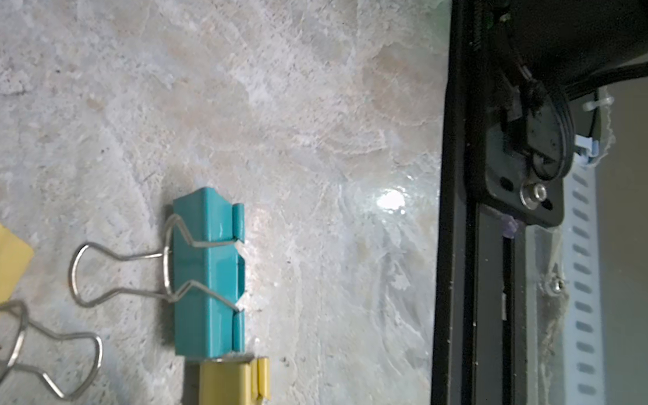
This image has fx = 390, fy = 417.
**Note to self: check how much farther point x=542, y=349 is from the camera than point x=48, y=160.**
12.3 cm, approximately.

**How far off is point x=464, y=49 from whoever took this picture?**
Looks like 25.7 cm.

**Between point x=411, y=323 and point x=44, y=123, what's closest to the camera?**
Point x=44, y=123, it seems.

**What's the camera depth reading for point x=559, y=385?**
Close to 24.0 cm.

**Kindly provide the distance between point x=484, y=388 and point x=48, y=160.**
That's roughly 21.6 cm.

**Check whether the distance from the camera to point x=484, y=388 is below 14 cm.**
No

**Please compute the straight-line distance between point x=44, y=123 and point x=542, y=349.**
Just about 25.6 cm.

